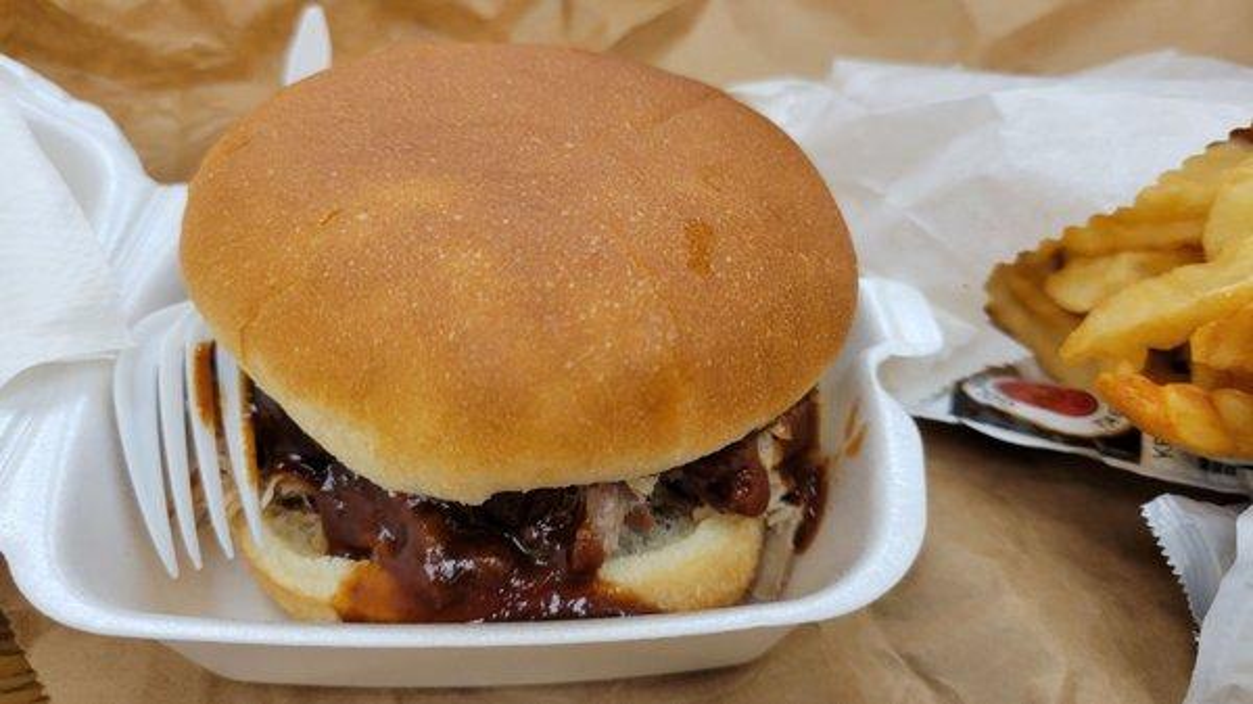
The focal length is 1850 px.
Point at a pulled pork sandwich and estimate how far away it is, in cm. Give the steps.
Position in the image: (521, 333)
Opposite edges: (182, 251), (815, 408)
Apparent size = sqrt((815 - 182)^2 + (408 - 251)^2) = 652 px
Actual size ≈ 11.0 cm
Distance = focal length * actual size / apparent size = 1850 * 11.0 / 652 = 31.2 cm
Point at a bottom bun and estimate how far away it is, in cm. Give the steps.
Position in the image: (629, 573)
Opposite edges: (253, 565), (759, 560)
Apparent size = sqrt((759 - 253)^2 + (565 - 560)^2) = 506 px
Actual size ≈ 8.8 cm
Distance = focal length * actual size / apparent size = 1850 * 8.8 / 506 = 32.2 cm
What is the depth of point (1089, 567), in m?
0.373
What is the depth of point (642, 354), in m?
0.297
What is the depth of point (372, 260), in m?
0.300
